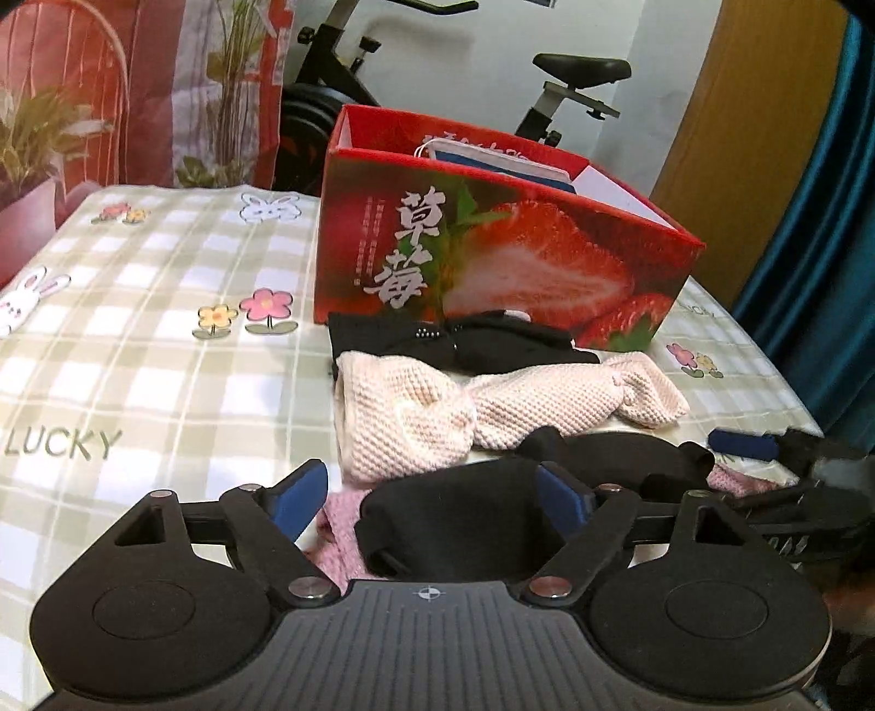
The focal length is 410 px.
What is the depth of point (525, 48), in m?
0.947
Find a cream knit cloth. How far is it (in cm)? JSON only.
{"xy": [492, 411], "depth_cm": 23.2}
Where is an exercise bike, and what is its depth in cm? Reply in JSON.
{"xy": [549, 88], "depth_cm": 80.5}
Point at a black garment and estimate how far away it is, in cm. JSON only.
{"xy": [465, 341], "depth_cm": 27.1}
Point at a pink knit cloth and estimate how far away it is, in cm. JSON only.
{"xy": [342, 534], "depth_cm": 16.6}
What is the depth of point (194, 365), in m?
0.234
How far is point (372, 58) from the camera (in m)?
1.010
